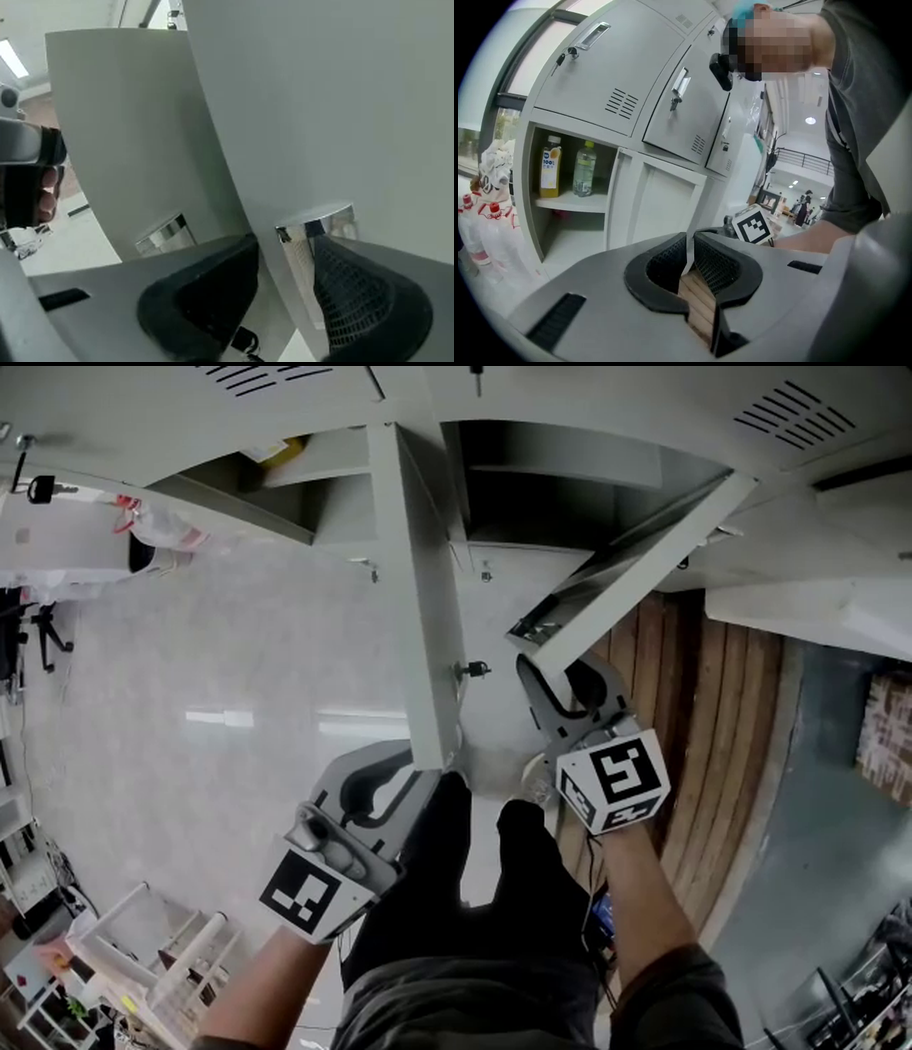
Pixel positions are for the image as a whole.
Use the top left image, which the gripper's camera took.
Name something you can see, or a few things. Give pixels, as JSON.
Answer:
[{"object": "locker door", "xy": [394, 97]}]

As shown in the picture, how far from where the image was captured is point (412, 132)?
0.238 ft

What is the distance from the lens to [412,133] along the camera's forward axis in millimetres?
73

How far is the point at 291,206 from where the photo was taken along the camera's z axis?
0.101 metres

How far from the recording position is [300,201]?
0.100 meters

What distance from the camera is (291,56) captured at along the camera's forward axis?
0.082 meters
